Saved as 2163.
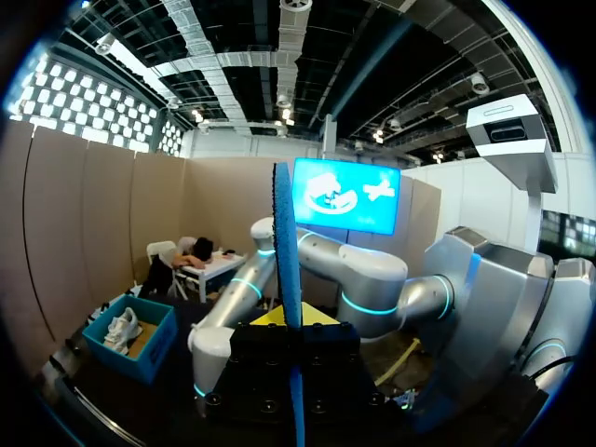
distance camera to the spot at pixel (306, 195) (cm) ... 190
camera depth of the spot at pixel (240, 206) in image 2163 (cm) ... 233
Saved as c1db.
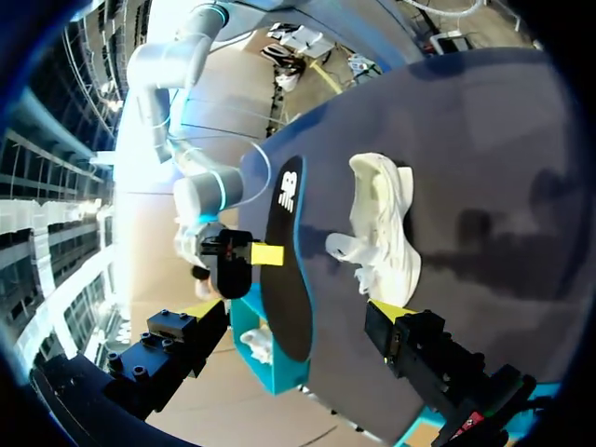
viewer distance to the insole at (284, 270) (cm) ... 22
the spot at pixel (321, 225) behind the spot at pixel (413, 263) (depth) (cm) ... 23
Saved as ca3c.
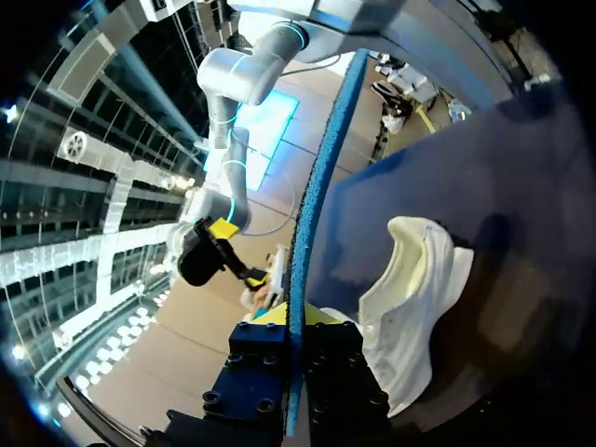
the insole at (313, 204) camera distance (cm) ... 7
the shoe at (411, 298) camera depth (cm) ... 16
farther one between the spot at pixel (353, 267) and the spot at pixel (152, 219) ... spot at pixel (152, 219)
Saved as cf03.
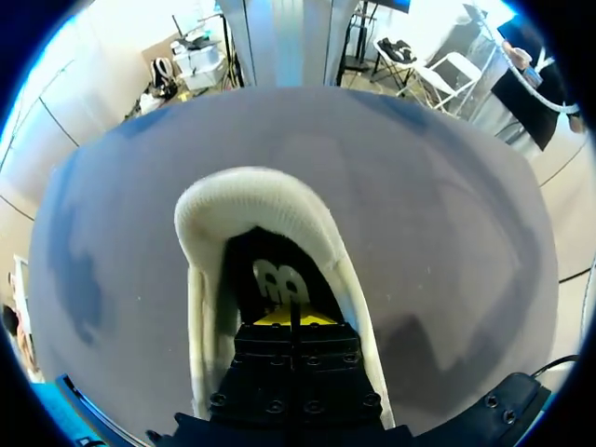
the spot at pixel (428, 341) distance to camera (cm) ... 13
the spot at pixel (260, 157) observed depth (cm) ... 19
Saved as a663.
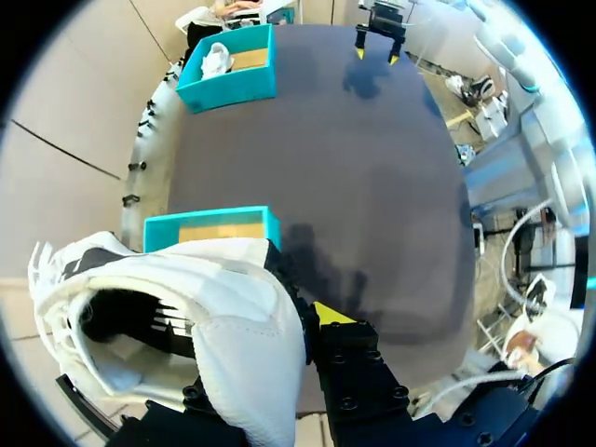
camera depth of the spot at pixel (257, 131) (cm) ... 52
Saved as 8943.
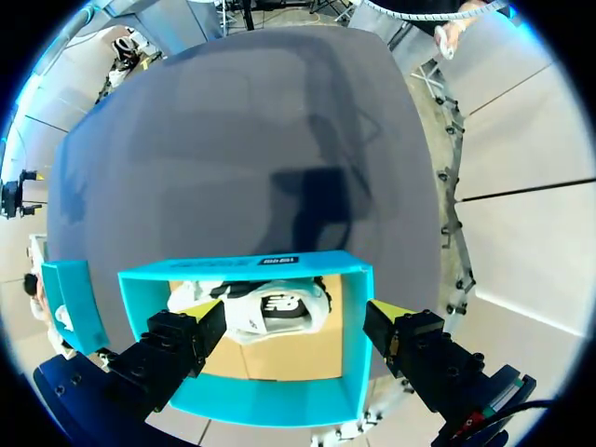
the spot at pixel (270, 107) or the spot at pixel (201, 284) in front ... spot at pixel (201, 284)
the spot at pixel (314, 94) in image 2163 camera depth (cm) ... 498
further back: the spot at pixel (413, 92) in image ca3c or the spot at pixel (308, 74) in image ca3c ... spot at pixel (308, 74) in image ca3c
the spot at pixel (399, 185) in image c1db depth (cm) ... 30
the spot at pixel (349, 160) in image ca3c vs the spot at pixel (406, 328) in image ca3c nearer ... spot at pixel (406, 328) in image ca3c
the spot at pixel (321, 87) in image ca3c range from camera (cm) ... 214
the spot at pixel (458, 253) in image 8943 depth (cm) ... 111
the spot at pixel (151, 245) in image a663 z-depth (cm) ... 37
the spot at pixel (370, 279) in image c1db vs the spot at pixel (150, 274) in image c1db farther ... spot at pixel (150, 274) in image c1db
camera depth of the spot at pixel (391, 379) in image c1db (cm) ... 31
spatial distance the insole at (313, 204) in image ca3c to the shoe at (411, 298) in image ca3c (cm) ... 16
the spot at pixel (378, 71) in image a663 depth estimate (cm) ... 55
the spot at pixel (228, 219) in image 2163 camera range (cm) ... 236
